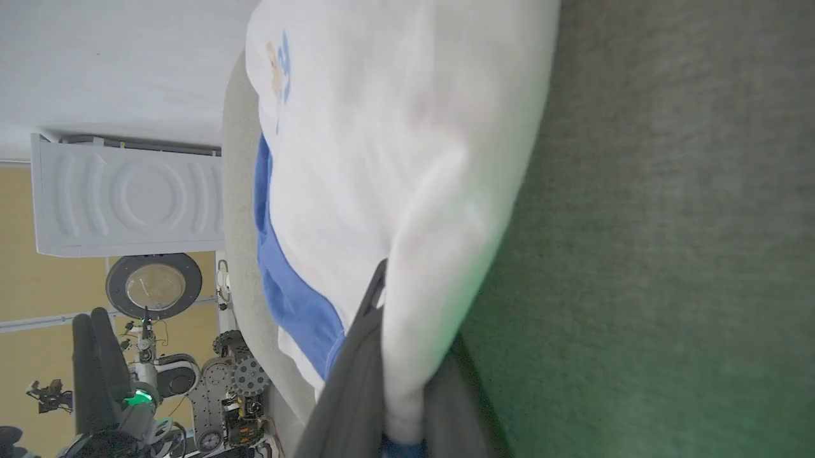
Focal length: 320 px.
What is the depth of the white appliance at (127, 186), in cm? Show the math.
Physical size ≈ 38.0 cm
Edges: (127, 147), (127, 254)
Size in pixels = 254 - 147 = 107 px
Depth = focal length * physical size / size in pixels = 320 * 38.0 / 107 = 113.6 cm
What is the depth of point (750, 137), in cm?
6.5
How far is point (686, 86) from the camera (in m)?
0.074
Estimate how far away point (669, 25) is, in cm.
7.6
